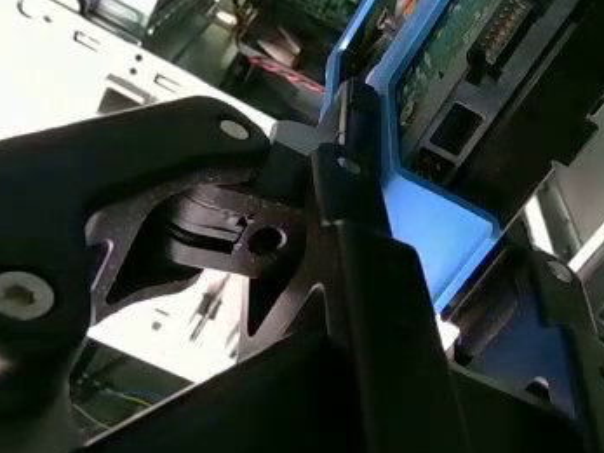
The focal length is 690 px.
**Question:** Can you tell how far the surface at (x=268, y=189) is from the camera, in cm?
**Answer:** 11.0cm

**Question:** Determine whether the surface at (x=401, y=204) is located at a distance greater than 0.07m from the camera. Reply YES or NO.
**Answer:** YES

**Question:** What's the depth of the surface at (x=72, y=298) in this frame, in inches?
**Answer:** 2.9in

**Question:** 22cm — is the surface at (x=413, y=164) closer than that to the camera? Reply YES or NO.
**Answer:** YES

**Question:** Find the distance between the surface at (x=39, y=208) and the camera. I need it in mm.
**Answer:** 81mm

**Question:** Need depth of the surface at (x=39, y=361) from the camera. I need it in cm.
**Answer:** 6.8cm

